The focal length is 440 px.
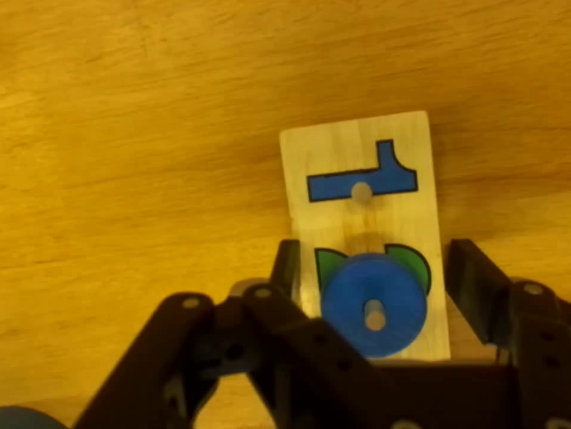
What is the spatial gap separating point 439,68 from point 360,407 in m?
0.130

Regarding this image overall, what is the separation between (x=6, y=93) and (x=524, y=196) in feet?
0.696

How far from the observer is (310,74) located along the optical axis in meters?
0.166

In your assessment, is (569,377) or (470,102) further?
(470,102)

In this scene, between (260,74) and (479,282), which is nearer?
(479,282)

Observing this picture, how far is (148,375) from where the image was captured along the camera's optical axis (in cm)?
8.9

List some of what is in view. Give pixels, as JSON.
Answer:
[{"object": "blue ring", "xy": [347, 310]}]

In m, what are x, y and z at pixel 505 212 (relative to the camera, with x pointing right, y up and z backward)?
(0.084, 0.001, -0.162)

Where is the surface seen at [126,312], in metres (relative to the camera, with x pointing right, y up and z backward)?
(-0.069, -0.043, -0.194)

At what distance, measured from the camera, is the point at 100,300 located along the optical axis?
195 millimetres

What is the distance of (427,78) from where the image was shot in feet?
0.524

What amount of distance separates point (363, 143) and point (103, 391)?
109mm

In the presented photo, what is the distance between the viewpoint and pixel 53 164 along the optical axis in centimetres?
18.9

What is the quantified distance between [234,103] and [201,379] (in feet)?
0.343

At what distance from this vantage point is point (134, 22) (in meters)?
0.174

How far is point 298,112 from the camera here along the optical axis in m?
0.169

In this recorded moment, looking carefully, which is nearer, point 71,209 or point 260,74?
point 260,74

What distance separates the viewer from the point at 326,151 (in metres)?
0.156
